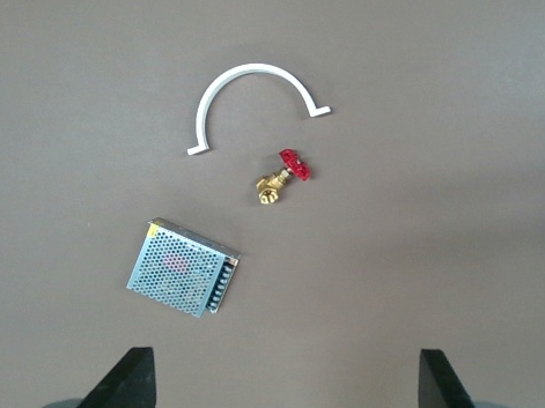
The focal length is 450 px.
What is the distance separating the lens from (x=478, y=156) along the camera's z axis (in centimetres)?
60.0

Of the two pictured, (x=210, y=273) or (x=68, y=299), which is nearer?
(x=210, y=273)

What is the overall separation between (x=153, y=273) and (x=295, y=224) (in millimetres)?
206

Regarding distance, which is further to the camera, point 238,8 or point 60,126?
point 60,126

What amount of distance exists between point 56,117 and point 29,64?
3.09 inches

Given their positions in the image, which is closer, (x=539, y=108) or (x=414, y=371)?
(x=539, y=108)

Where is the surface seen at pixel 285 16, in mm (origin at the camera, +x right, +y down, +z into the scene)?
(18, -252, 602)

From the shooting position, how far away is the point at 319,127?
0.616 m

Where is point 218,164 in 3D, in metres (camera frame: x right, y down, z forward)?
(-0.075, -0.055, 0.636)

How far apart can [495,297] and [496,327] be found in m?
0.046

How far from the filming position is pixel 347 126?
612 millimetres

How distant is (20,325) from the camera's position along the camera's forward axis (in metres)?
0.694

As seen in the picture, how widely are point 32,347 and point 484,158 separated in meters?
0.712

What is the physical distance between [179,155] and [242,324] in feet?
0.850

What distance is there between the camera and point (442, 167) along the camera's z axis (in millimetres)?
607

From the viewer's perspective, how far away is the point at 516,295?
2.030 ft

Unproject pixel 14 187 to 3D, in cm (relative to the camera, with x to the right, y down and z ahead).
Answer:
(-36.4, -2.3, 66.8)

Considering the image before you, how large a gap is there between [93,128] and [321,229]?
0.347m

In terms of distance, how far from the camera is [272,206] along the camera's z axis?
63.7 cm

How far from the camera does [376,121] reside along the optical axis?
1.995 feet

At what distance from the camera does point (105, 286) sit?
67.4 centimetres
